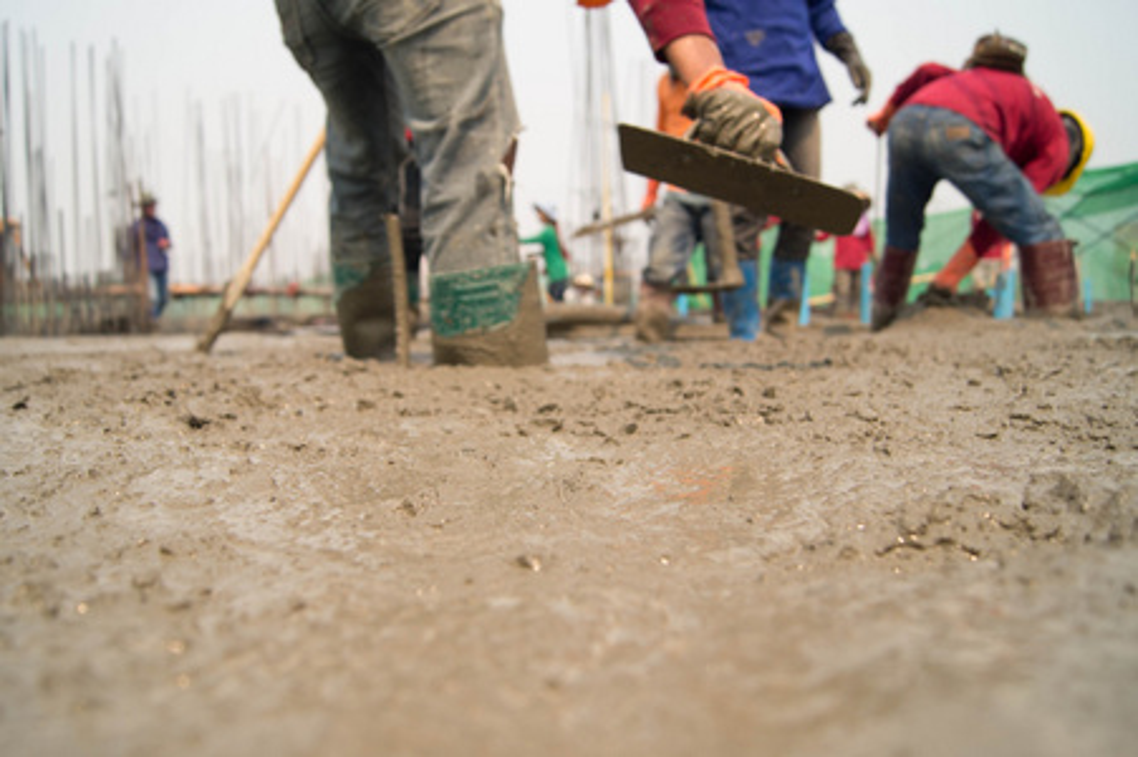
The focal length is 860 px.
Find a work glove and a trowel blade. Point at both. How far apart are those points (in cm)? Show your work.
Work glove: at (733, 117), depth ≈ 133.0 cm
Trowel blade: at (740, 180), depth ≈ 136.2 cm
Difference across the image ≈ 9.2 cm
Depth difference = 136.2 - 133.0 = 3.2 cm
Straight-line distance = √(difference across the image² + depth difference²) = √(9.2² + 3.2²) = 9.7 cm
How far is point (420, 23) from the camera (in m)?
1.471
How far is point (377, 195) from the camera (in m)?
1.849
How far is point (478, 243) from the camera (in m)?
1.505
